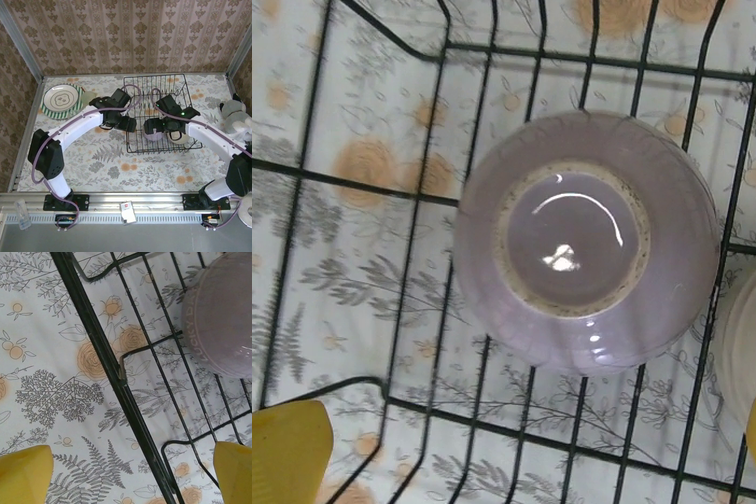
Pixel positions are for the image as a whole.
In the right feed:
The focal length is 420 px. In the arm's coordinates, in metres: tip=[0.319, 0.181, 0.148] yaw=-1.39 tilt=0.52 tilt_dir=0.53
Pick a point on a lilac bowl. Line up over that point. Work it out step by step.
Lilac bowl: at (585, 242)
Going straight down, the gripper lands at: (565, 369)
Error right in the picture ≈ 0.008 m
Error up in the picture ≈ 0.042 m
Picture right, in the arm's axes = (cos(yaw), sin(yaw)) = (cos(-1.39), sin(-1.39)) = (0.180, -0.984)
Picture up, in the arm's axes = (-sin(yaw), cos(yaw)) = (0.984, 0.180)
Move = error right × picture right + error up × picture up = 0.008 × (0.180, -0.984) + 0.042 × (0.984, 0.180) = (0.043, 0.000) m
Target = tip + move = (0.319, 0.181) + (0.043, 0.000) = (0.362, 0.181) m
Length of the move = √(0.043² + 0.000²) = 0.043 m
Already lined up (within 0.02 m)? 0.043 ≥ 0.02, so no
